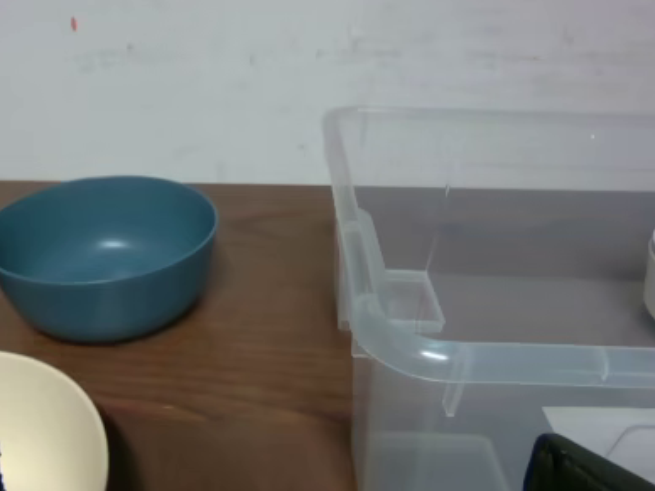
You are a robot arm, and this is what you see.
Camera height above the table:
24.2cm
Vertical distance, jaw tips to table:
16.2cm
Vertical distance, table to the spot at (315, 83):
10.9cm
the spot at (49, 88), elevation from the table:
10.2cm
